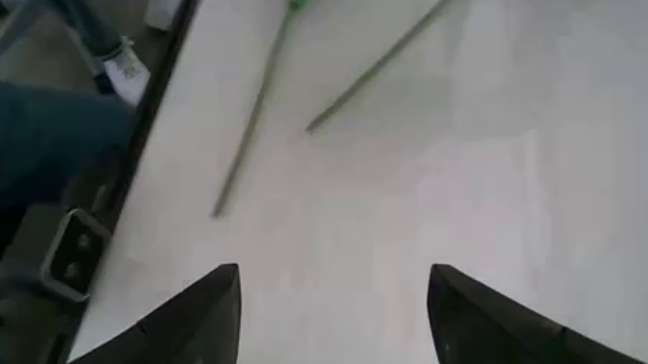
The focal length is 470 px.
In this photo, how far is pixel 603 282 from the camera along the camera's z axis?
0.27 m

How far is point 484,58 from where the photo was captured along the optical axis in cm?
35.5

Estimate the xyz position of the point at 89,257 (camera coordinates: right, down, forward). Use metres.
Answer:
(-0.132, 0.042, 0.253)

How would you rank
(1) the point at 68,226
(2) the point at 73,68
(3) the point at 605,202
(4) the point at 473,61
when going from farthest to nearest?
1. (2) the point at 73,68
2. (4) the point at 473,61
3. (3) the point at 605,202
4. (1) the point at 68,226

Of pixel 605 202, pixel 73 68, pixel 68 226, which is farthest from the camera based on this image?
pixel 73 68

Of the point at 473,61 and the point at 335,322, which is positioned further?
the point at 473,61

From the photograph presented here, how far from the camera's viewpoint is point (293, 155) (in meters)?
0.32

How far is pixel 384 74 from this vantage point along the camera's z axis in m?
0.35

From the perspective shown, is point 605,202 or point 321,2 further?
point 321,2

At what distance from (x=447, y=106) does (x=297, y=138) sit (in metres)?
0.11

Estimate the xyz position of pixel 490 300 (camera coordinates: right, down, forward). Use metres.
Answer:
(0.030, 0.022, 0.086)

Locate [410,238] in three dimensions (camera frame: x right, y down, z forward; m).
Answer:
(0.052, 0.034, 0.285)

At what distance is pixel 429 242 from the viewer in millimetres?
283

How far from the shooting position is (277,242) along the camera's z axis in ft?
0.94

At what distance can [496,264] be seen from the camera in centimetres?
27.4

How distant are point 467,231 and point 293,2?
0.787 ft

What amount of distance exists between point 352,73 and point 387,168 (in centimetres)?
8.7

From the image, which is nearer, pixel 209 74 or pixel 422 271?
pixel 422 271

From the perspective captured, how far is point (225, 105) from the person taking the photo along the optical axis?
0.34 meters

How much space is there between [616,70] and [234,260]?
0.29 metres

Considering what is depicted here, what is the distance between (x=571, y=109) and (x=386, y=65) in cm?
13.0

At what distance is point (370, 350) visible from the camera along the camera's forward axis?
9.91 inches

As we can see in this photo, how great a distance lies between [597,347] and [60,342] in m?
0.27
